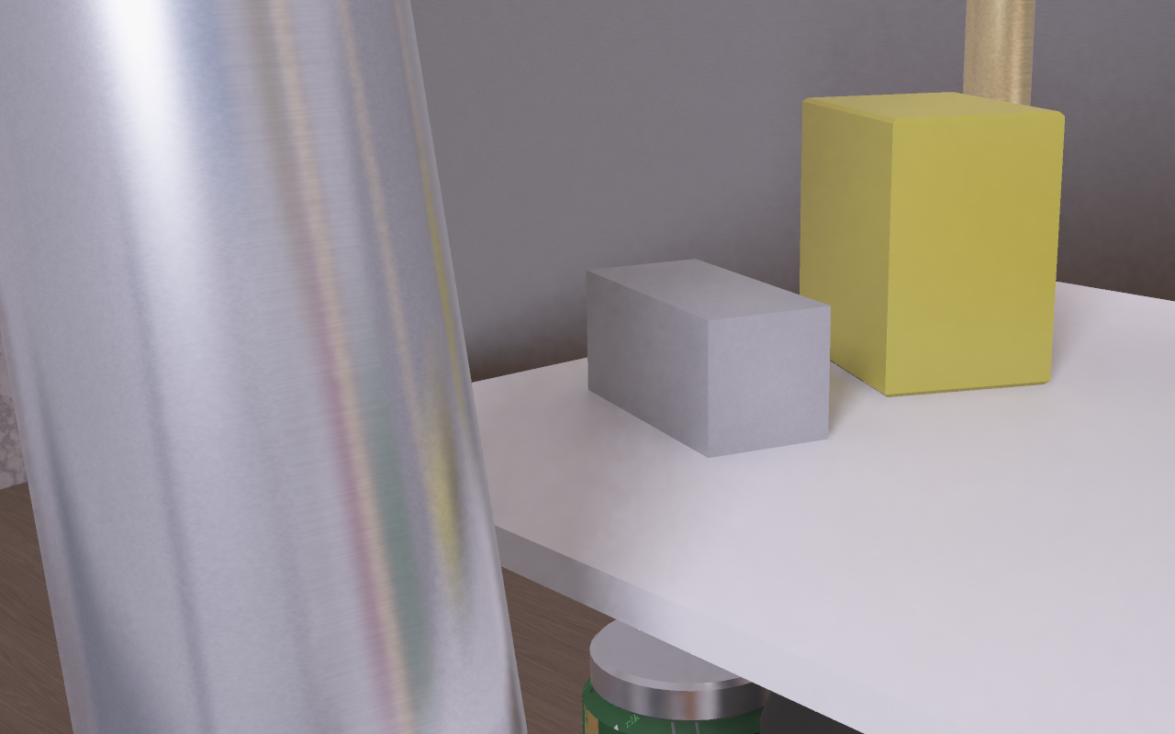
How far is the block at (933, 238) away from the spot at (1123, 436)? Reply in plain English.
Straight-line distance, the block at (933, 238) to the spot at (1123, 436): 5.6 centimeters.

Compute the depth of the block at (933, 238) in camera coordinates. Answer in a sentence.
The distance from the camera to the block at (933, 238) comes out to 33.7 centimeters.

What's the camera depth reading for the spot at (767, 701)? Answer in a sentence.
The spot at (767, 701) is at a depth of 54.9 centimeters.

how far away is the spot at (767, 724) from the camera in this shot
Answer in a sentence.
The range from the camera to the spot at (767, 724) is 54.1 centimeters.

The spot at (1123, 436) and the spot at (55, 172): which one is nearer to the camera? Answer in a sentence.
For the spot at (1123, 436) versus the spot at (55, 172), closer to the camera is the spot at (55, 172).

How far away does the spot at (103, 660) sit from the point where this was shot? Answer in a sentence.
Measured from the camera, the spot at (103, 660) is 16.3 centimeters away.

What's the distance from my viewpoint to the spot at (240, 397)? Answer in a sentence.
Relative to the camera, the spot at (240, 397) sits at a depth of 15.7 centimeters.

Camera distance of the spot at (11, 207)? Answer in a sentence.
Along the camera's viewing axis, the spot at (11, 207) is 16.1 centimeters out.

